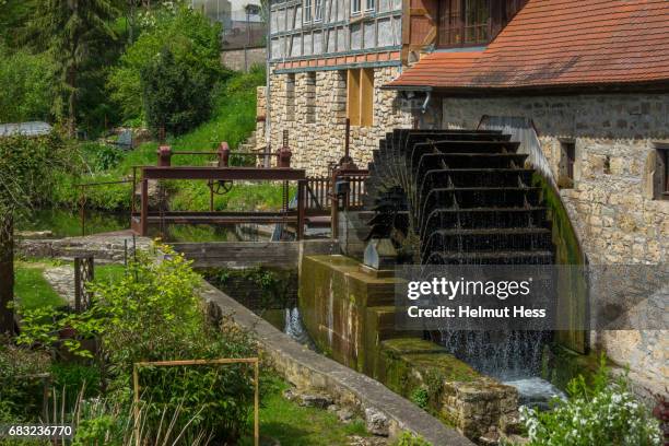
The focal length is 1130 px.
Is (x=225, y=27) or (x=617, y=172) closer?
(x=617, y=172)

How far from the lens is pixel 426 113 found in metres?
16.7

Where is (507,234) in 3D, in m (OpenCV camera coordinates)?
(1.92, 0.13, 12.53)

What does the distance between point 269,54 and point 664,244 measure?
674 inches

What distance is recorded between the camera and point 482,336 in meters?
13.2

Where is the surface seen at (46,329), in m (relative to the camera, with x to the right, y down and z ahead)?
(-2.16, 0.80, 8.45)

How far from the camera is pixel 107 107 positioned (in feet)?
125

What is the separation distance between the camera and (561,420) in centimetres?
595

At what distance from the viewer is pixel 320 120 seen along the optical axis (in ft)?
78.8

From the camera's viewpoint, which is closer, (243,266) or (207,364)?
(207,364)

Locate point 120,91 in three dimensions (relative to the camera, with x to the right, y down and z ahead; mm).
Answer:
(-6995, -4311, 36969)

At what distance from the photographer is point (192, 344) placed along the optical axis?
7359mm

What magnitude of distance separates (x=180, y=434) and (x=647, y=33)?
24.3 ft

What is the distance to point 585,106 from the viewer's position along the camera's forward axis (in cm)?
1259

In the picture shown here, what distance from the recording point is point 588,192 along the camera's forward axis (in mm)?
12531

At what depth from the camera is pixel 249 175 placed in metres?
17.0

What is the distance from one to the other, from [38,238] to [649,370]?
11.4 metres

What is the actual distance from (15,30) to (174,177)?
965 inches

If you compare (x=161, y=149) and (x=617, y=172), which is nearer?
(x=617, y=172)

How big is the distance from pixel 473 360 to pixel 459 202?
1.89 meters

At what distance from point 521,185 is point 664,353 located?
2.78m

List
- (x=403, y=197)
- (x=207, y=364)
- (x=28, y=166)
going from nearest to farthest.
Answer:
(x=207, y=364) < (x=28, y=166) < (x=403, y=197)

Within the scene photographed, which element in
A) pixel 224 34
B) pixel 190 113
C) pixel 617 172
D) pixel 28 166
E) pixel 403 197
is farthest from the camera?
pixel 224 34
